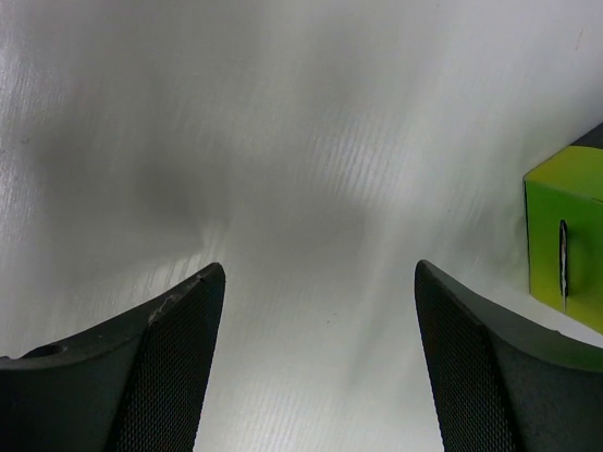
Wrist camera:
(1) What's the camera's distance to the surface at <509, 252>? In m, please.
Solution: 0.259 m.
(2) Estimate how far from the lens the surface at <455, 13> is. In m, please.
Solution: 0.180 m.
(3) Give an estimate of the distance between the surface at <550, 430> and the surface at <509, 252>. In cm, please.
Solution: 22.1 cm.
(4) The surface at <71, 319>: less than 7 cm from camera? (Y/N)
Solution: N.
